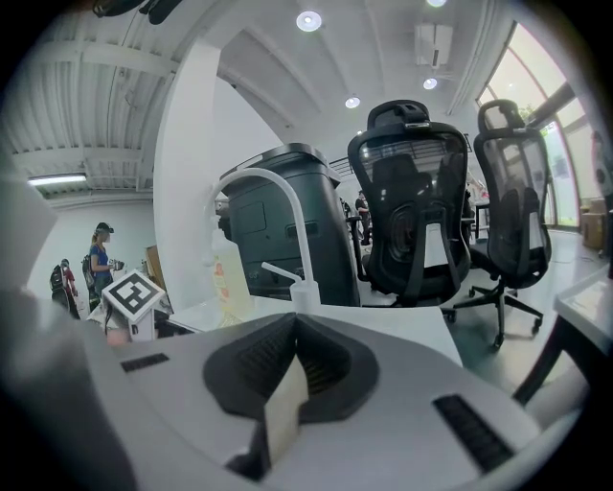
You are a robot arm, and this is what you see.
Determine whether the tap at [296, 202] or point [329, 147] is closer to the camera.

The tap at [296, 202] is nearer the lens.

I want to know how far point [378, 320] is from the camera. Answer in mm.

It's roughly 251 mm from the lens.

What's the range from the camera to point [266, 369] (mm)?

69 mm or so.

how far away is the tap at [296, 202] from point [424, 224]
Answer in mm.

Best guess: 496 mm.

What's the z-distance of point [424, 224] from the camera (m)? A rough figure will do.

Roughly 0.43 m from the viewpoint.

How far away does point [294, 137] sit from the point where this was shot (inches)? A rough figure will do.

Estimated at 181 in.

